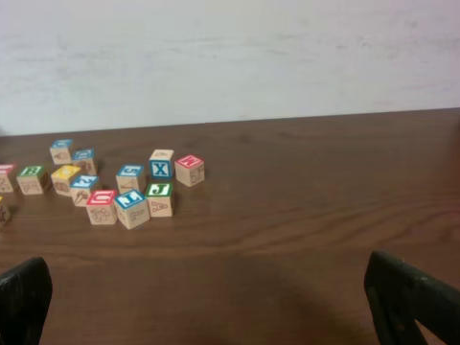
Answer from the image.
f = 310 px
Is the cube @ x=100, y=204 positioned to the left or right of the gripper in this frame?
left
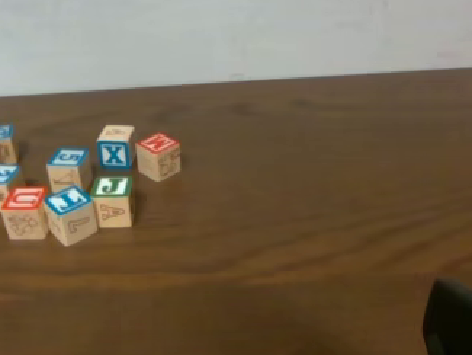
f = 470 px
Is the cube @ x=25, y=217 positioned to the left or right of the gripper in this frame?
left
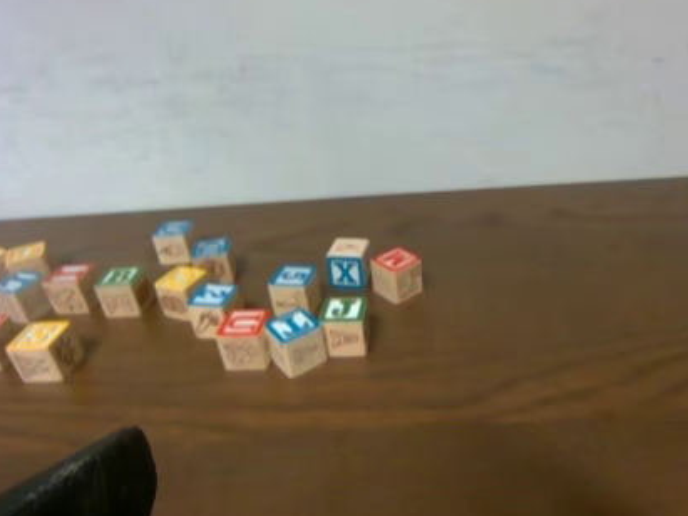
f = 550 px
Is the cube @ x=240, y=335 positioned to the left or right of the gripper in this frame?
left
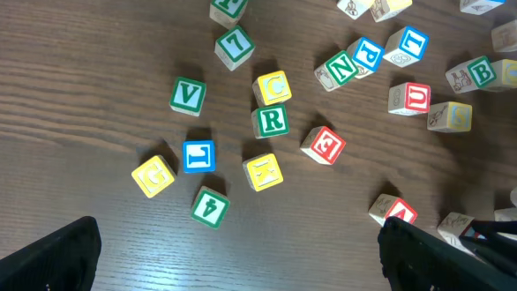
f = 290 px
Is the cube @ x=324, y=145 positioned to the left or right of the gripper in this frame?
right
